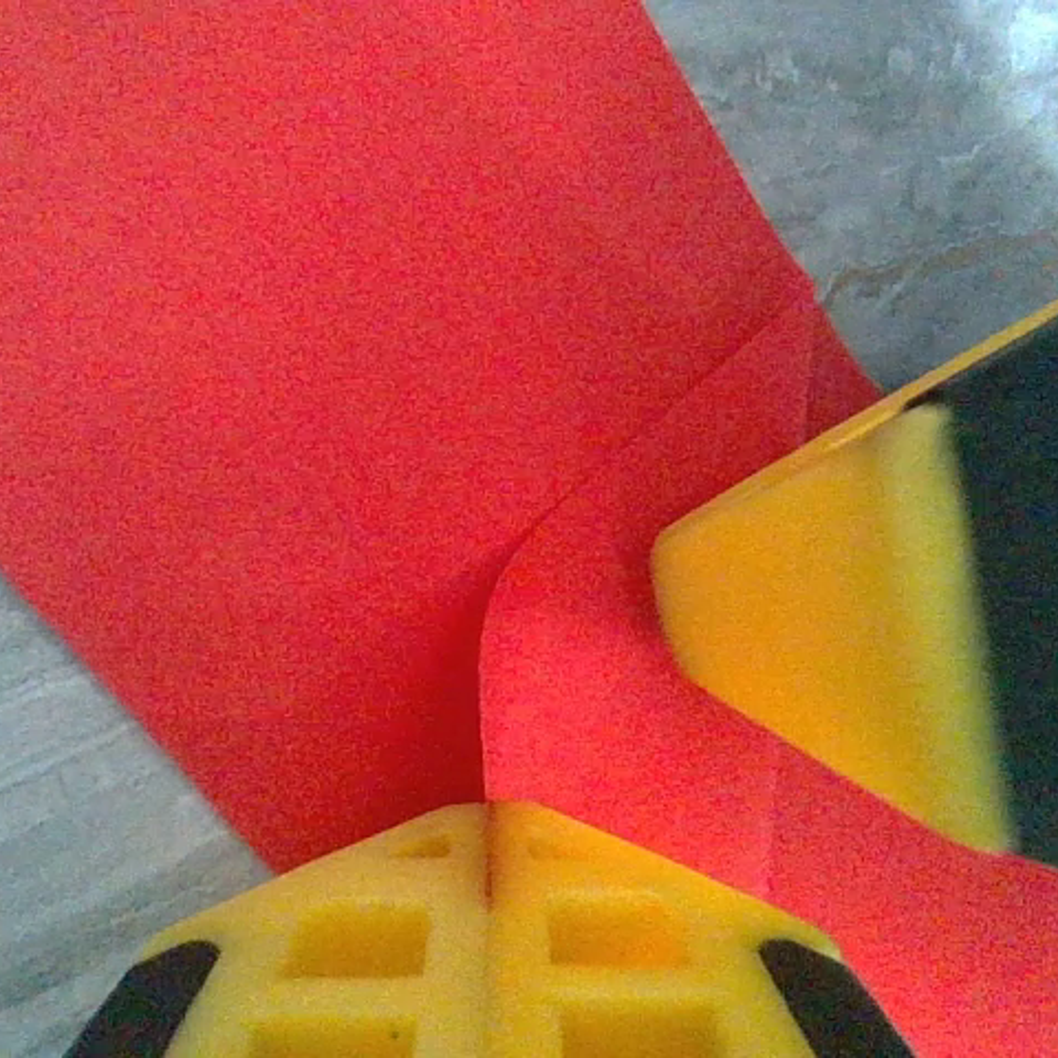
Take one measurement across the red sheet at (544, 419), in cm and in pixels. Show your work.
True size ≈ 9.3 cm
Endpoints: (177, 756), (762, 220)
Size in pixels = √((762 - 177)² + (756 - 220)²) = 793 px
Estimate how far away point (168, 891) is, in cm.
8.3
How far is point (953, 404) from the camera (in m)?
0.062
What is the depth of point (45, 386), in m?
0.079
